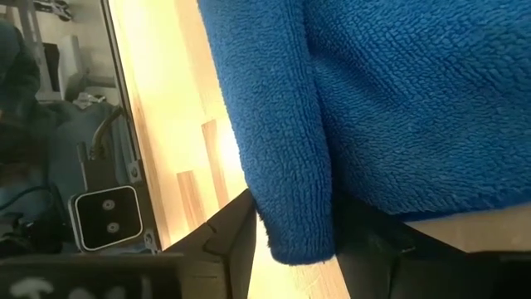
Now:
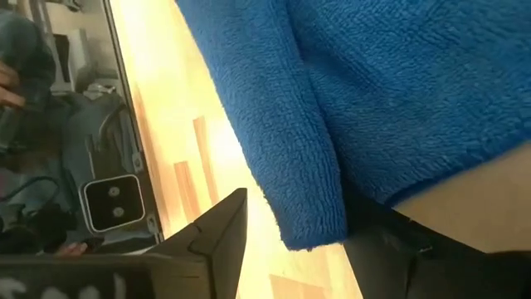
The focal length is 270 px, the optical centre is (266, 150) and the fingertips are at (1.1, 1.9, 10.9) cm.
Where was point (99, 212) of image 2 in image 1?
[92, 227]
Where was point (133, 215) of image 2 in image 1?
[130, 231]
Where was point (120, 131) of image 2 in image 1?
[116, 139]
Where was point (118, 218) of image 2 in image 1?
[112, 235]
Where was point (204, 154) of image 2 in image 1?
[214, 162]
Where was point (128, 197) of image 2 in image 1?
[124, 211]
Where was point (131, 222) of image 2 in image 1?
[127, 238]
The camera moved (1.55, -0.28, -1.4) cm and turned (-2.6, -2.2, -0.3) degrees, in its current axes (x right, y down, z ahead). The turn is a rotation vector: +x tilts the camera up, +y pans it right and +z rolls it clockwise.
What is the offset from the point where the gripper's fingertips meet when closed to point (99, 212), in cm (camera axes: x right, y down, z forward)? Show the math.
In image 1: (92, 227)
Lens distortion: small
Without the rotation = (92, 227) rotated by (2.6, 2.2, 0.3) degrees = (108, 211)
Disparity in x = 108 - 99 = 9 px, too small to triangulate
Depth ≈ 22.5 cm
Right of the camera ≈ -14.1 cm
Down from the camera ≈ 5.2 cm
Offset = (right, down, depth) - fingertips = (-14.1, 5.2, 22.5) - (1.1, 1.9, 10.9) = (-15.2, 3.3, 11.6) cm
Between the fingers? no
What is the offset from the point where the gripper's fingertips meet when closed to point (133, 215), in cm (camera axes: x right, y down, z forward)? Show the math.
In image 1: (130, 231)
Lens distortion: small
Without the rotation = (130, 231) rotated by (2.6, 2.2, 0.3) degrees = (144, 216)
Disparity in x = 144 - 133 = 11 px
Pixels from centre = 144 - 266 = -122 px
Depth = (focal length * move right - pixels from centre * move ahead) / disparity = (270 * 1.55 - (-122) * (-1.4)) / 11 = (418.5 - 170.8) / 11 = 247.7 / 11 = 22.5 cm
Right of the camera = (x - centre x) * depth / focal length = (133 - 266) * 22.5 / 270 = -11.1 cm
Down from the camera = (y - centre y) * depth / focal length = (215 - 150) * 22.5 / 270 = 5.4 cm
Offset = (right, down, depth) - fingertips = (-11.1, 5.4, 22.5) - (1.1, 1.9, 10.9) = (-12.2, 3.5, 11.6) cm
Between the fingers? no
